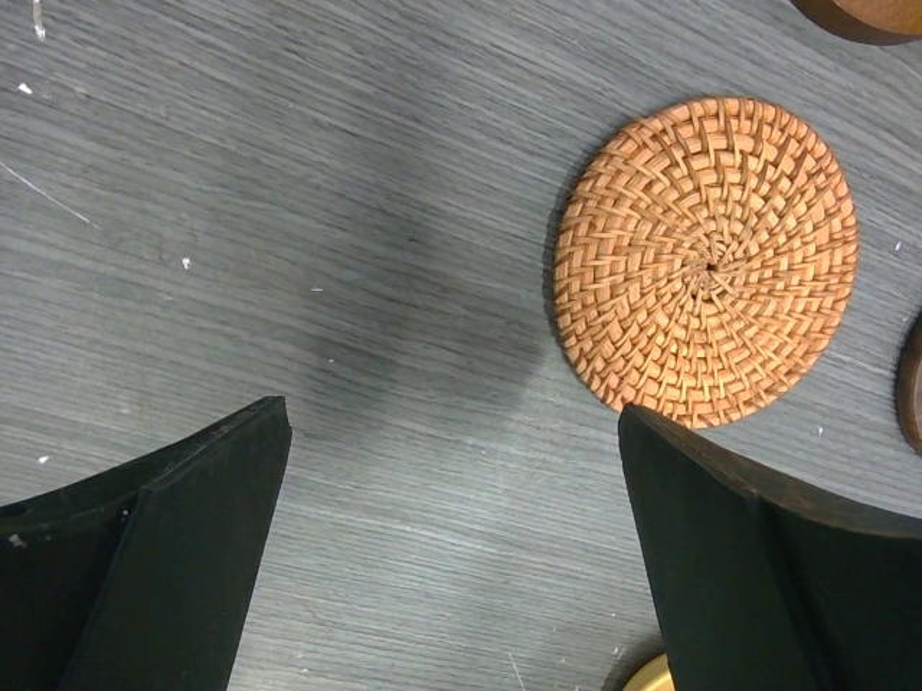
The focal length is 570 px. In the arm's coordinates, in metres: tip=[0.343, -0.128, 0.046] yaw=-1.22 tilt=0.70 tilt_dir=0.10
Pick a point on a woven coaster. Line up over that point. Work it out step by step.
Woven coaster: at (706, 258)
Spot straight below the gripper: (434, 381)
Gap right in the picture ≈ 0.086 m
Gap up in the picture ≈ 0.039 m
Picture right, in the arm's axes = (cos(yaw), sin(yaw)) = (cos(-1.22), sin(-1.22)) = (0.344, -0.939)
Picture up, in the arm's axes = (-sin(yaw), cos(yaw)) = (0.939, 0.344)
Move = gap right × picture right + gap up × picture up = 0.086 × (0.344, -0.939) + 0.039 × (0.939, 0.344) = (0.066, -0.067) m
Goal = tip + move = (0.343, -0.128) + (0.066, -0.067) = (0.409, -0.195) m
Length of the move = √(0.066² + (-0.067)²) = 0.094 m
Lined up before the move (within 0.02 m)? 0.094 ≥ 0.02, so no
